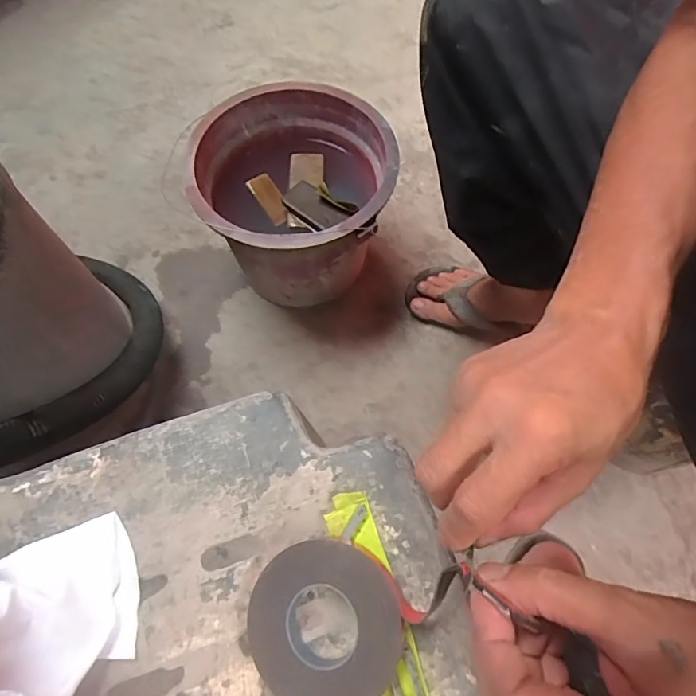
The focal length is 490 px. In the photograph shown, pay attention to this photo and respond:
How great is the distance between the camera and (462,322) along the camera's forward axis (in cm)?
72.8

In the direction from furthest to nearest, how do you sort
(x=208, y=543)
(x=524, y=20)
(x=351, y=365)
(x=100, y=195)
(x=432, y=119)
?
(x=100, y=195) → (x=351, y=365) → (x=432, y=119) → (x=524, y=20) → (x=208, y=543)

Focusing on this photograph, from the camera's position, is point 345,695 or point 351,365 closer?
point 345,695

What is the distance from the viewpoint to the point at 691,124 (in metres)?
0.275

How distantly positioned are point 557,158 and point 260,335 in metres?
0.503

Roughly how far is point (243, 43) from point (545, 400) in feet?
3.393

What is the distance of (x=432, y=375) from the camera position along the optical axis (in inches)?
28.80

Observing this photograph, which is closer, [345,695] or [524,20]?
[345,695]

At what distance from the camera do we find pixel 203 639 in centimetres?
27.5

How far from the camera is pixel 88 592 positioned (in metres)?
0.273

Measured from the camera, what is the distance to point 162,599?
0.927 feet

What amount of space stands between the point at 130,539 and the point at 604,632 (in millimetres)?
249

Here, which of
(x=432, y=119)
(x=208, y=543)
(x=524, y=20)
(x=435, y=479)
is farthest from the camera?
(x=432, y=119)

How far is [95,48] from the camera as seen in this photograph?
95.7 cm

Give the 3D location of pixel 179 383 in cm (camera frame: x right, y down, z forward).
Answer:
(-25.3, 5.4, 72.1)

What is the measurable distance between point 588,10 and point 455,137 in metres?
0.119

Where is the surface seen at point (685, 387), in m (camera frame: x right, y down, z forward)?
(0.236, 0.028, 0.350)

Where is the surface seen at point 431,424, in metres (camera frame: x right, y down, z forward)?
(0.122, 0.112, 0.721)

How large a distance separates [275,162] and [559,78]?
0.479 metres

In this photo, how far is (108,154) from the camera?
87.9 centimetres

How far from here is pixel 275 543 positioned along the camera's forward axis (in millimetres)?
286

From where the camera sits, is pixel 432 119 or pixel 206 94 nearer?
pixel 432 119

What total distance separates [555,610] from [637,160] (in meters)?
0.240
